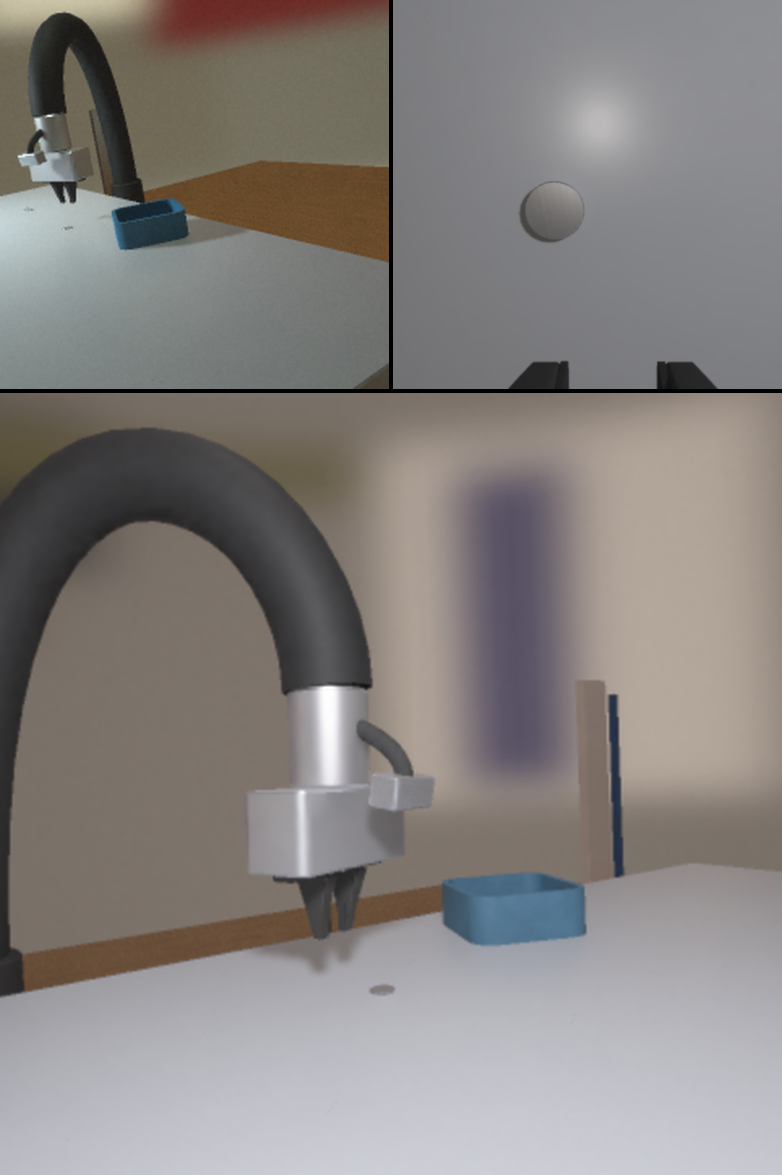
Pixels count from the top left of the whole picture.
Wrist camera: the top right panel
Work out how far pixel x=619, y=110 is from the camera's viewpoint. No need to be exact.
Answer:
Roughly 5 in.
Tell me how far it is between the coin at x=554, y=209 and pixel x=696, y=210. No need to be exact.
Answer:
About 2 in, straight-line.
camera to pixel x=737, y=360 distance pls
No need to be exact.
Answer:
Roughly 6 in.
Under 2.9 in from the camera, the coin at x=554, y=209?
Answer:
no
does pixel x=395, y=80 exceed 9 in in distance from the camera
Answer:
no
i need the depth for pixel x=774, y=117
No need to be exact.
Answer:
Approximately 5 in.
